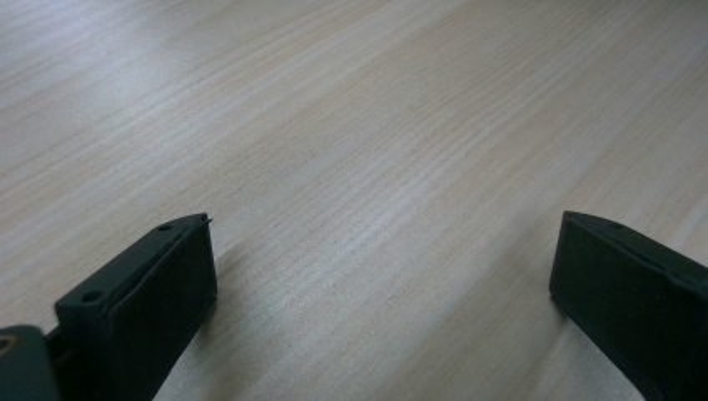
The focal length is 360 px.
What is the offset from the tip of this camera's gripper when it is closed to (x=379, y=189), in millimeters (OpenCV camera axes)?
(-1, -11, 1)

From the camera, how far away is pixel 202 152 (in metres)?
0.120

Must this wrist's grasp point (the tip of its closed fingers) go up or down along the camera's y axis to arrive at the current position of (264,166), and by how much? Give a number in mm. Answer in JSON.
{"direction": "up", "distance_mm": 19}

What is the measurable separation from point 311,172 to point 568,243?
0.074 m

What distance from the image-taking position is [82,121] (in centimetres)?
12.6

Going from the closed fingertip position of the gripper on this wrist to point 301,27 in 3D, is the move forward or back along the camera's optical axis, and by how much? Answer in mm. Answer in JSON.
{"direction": "forward", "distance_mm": 36}

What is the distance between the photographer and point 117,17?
15.1 cm

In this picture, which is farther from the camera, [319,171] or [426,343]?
[319,171]

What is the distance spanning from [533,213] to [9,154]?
0.171 meters

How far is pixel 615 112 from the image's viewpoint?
0.131m

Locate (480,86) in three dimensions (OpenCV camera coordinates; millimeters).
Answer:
(47, -43, 136)

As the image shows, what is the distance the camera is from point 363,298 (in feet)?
0.325

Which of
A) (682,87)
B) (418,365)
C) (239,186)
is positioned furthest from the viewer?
(682,87)

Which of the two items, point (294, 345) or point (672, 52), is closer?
point (294, 345)

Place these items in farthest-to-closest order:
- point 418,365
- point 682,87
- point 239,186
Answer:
point 682,87, point 239,186, point 418,365

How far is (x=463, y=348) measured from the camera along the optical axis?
3.68 inches

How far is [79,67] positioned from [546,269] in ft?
0.587

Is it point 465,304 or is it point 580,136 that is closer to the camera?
point 465,304

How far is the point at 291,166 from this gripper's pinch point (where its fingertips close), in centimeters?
3.6

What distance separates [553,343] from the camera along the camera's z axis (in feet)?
0.310

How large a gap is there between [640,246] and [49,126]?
0.563 feet

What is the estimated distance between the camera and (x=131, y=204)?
0.365 ft

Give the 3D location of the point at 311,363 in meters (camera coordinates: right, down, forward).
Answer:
(-0.011, 0.041, 0.091)

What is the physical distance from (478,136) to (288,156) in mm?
65

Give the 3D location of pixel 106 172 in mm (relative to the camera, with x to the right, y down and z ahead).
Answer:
(-80, -9, 116)

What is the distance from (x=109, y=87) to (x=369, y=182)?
10.4cm

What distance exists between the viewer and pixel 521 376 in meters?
0.091
